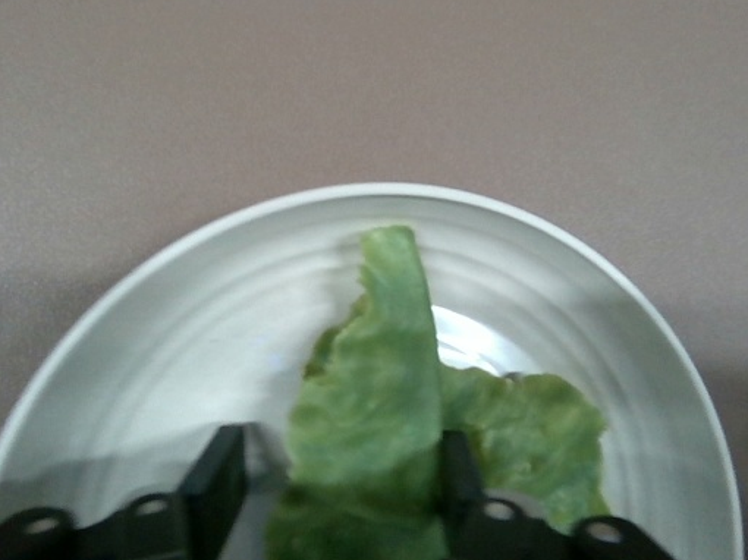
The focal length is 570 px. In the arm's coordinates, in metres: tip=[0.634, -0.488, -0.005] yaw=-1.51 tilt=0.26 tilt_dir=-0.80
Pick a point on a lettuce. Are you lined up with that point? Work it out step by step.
Lettuce: pixel (376, 402)
Spot straight below the gripper: (342, 474)
Error right in the picture ≈ 0.005 m
Error up in the picture ≈ 0.025 m
Picture right, in the arm's axes = (cos(yaw), sin(yaw)) = (cos(-1.51), sin(-1.51)) = (0.061, -0.998)
Picture up, in the arm's axes = (-sin(yaw), cos(yaw)) = (0.998, 0.061)
Move = error right * picture right + error up * picture up = 0.005 * (0.061, -0.998) + 0.025 * (0.998, 0.061) = (0.025, -0.003) m
Goal = tip + move = (0.634, -0.488) + (0.025, -0.003) = (0.659, -0.491) m
Distance to move = sqrt(0.025^2 + (-0.003)^2) = 0.025 m
Lined up (within 0.02 m)? 0.025 >= 0.02, so no
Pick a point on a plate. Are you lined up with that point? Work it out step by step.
Plate: pixel (170, 342)
Spot straight below the gripper: (342, 474)
Error right in the picture ≈ -0.047 m
Error up in the picture ≈ 0.040 m
Picture right, in the arm's axes = (cos(yaw), sin(yaw)) = (cos(-1.51), sin(-1.51)) = (0.061, -0.998)
Picture up, in the arm's axes = (-sin(yaw), cos(yaw)) = (0.998, 0.061)
Move = error right * picture right + error up * picture up = -0.047 * (0.061, -0.998) + 0.040 * (0.998, 0.061) = (0.037, 0.049) m
Goal = tip + move = (0.634, -0.488) + (0.037, 0.049) = (0.671, -0.439) m
Distance to move = sqrt(0.037^2 + 0.049^2) = 0.061 m
Lined up (within 0.02 m)? 0.061 >= 0.02, so no
